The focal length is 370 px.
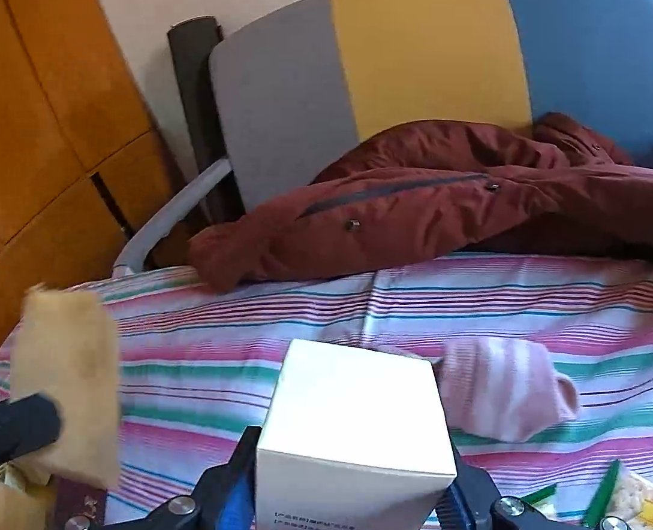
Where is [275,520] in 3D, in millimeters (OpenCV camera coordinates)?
(-16, 75, 90)

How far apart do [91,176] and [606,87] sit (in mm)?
1419

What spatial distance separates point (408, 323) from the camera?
26.1cm

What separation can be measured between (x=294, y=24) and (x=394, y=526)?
92.8 cm

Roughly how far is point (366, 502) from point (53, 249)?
3.901 feet

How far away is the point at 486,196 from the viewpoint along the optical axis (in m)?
0.279

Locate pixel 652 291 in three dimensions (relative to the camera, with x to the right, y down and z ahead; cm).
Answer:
(25.3, 0.5, 20.6)

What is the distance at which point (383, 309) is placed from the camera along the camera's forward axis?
10.94 inches

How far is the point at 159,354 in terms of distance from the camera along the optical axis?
0.332m

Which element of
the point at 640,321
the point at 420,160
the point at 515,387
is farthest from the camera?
the point at 420,160

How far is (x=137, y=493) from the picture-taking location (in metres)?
0.207

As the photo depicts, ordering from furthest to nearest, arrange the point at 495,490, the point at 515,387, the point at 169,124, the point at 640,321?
the point at 169,124, the point at 640,321, the point at 515,387, the point at 495,490

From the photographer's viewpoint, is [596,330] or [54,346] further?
[596,330]

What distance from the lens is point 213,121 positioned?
1.014m

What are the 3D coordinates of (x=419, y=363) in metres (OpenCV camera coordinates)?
(0.033, 0.034, 0.124)

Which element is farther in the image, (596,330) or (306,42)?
(306,42)

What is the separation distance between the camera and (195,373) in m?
0.290

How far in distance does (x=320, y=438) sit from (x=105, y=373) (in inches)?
3.47

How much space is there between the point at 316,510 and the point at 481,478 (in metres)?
0.047

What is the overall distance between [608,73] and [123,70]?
1500mm

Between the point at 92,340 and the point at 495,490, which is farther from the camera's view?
the point at 92,340

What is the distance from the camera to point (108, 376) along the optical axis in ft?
0.383

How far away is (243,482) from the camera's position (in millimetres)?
84
